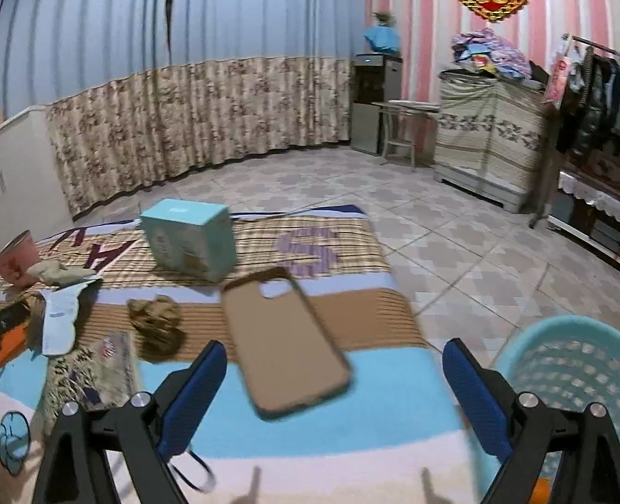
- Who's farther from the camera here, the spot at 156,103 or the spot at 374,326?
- the spot at 156,103
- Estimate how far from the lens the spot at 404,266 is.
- approx. 111.0 centimeters
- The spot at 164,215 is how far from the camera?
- approx. 27.7 centimeters
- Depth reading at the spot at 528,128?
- approx. 124.2 centimeters
